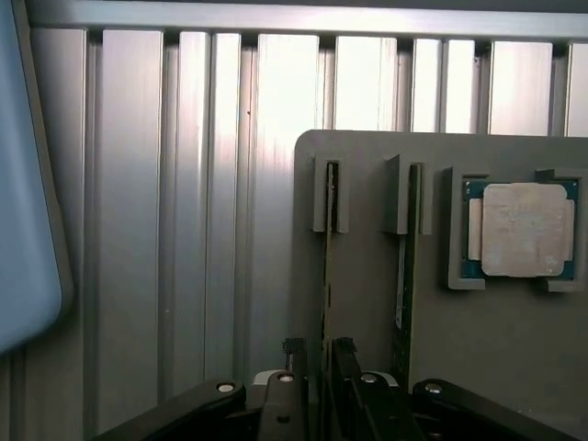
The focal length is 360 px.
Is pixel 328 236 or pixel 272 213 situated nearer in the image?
pixel 328 236

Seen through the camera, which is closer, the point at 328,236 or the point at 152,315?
the point at 328,236

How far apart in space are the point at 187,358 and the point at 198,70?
150 millimetres

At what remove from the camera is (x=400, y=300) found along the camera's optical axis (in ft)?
0.554

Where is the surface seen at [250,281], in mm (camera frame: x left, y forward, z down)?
(22, 187, 29)

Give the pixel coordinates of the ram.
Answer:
(328, 249)

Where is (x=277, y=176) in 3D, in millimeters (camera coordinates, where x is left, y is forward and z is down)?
(8, 185, -25)

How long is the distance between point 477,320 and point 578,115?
0.385ft

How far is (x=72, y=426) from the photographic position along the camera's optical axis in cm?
19.0

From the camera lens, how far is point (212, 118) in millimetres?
186

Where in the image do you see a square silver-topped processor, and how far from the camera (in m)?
(525,231), 0.165 m

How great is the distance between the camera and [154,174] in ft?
0.610

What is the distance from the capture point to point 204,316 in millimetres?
188

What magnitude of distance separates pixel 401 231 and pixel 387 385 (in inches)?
2.87

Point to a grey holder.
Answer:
(368, 304)

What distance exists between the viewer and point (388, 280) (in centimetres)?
17.9

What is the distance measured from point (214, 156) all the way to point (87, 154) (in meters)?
0.066

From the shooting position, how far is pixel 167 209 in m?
0.188

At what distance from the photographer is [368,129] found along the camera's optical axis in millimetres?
185
